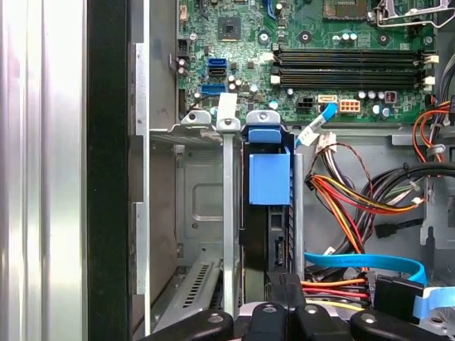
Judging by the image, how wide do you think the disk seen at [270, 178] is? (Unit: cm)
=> ~2.1 cm.
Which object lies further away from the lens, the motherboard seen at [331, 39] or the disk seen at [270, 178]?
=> The motherboard.
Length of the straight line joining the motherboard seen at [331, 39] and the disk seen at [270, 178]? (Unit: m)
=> ~0.197 m.
